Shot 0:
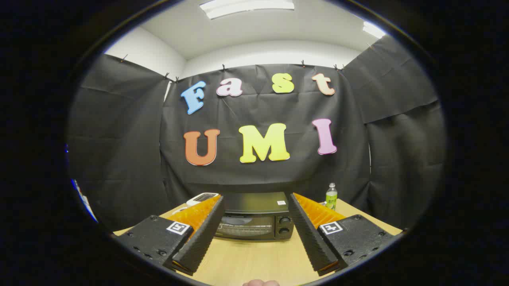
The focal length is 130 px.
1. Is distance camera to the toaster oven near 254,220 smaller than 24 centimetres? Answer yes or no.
no
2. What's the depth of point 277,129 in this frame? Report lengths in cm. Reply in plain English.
The range from the camera to point 277,129 is 92.6 centimetres.
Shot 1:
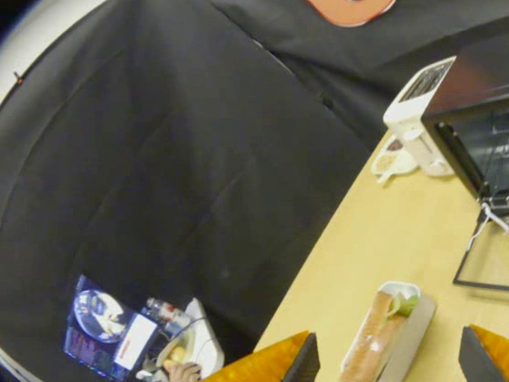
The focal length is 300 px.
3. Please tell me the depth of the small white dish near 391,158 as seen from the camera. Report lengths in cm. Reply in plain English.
The distance between the lens and the small white dish near 391,158 is 61.4 centimetres.
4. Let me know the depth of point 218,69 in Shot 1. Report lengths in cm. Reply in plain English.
As far as I can tell, point 218,69 in Shot 1 is 97.1 centimetres from the camera.
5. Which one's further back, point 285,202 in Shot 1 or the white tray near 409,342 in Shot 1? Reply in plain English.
Between point 285,202 in Shot 1 and the white tray near 409,342 in Shot 1, the one lying at greater depth is point 285,202 in Shot 1.
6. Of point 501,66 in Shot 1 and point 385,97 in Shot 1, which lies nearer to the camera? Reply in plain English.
Between point 501,66 in Shot 1 and point 385,97 in Shot 1, the one closer to the camera is point 501,66 in Shot 1.
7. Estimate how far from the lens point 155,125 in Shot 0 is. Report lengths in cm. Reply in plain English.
Point 155,125 in Shot 0 has a depth from the camera of 88.2 centimetres.
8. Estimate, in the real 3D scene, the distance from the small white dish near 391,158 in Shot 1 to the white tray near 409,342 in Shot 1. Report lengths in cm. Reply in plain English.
Measured in 3D, the distance from the small white dish near 391,158 in Shot 1 to the white tray near 409,342 in Shot 1 is 47.2 centimetres.
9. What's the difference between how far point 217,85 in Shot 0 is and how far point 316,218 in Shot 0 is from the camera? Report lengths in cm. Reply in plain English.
Along the optical axis, point 217,85 in Shot 0 is offset behind point 316,218 in Shot 0 by 98.3 centimetres.
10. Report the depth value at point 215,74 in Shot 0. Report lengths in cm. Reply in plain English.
The depth of point 215,74 in Shot 0 is 111.0 centimetres.
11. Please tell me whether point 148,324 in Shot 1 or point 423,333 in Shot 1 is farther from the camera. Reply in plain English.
In terms of distance to the camera, between point 148,324 in Shot 1 and point 423,333 in Shot 1 the larger belongs to point 148,324 in Shot 1.
